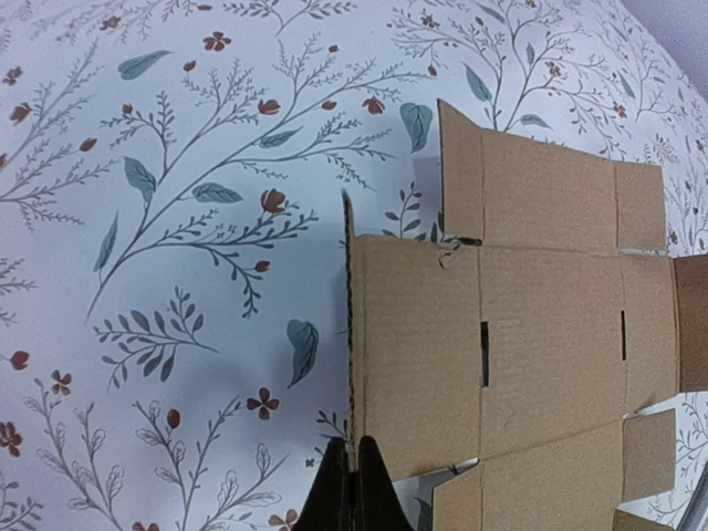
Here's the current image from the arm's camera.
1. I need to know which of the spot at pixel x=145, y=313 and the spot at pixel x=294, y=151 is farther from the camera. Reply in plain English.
Of the spot at pixel x=145, y=313 and the spot at pixel x=294, y=151, the one with the larger depth is the spot at pixel x=294, y=151.
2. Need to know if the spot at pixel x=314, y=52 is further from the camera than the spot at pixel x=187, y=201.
Yes
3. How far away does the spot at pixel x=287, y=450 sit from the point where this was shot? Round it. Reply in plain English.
The spot at pixel x=287, y=450 lies at roughly 14 cm from the camera.
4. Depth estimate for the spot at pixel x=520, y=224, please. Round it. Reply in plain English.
Judging by eye, the spot at pixel x=520, y=224 is 17 cm from the camera.
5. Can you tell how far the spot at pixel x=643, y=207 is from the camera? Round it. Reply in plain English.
The spot at pixel x=643, y=207 is at a depth of 19 cm.
